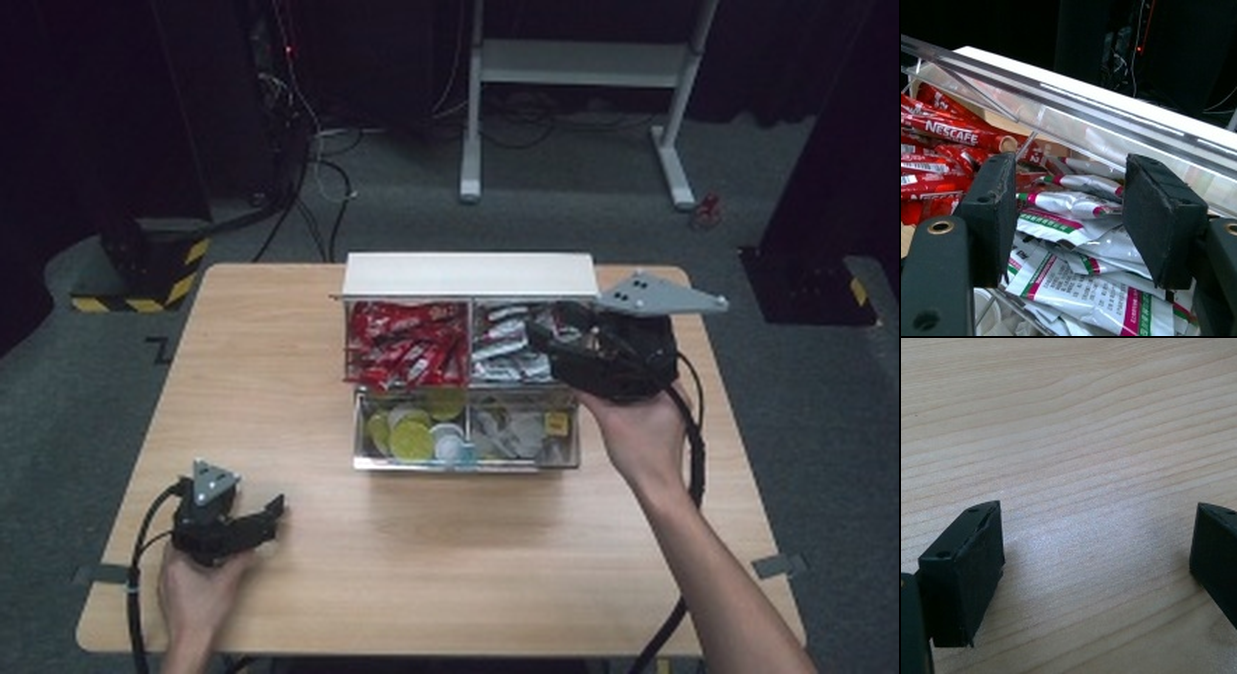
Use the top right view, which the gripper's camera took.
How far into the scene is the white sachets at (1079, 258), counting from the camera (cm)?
approximately 17.5 centimeters

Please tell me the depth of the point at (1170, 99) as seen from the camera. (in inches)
approximately 71.5 inches

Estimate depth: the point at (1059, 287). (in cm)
approximately 15.6 centimeters

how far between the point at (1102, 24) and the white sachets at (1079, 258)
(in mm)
approximately 1416 millimeters

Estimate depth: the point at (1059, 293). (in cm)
approximately 15.2 centimeters

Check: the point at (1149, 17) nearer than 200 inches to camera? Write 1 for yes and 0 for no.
1

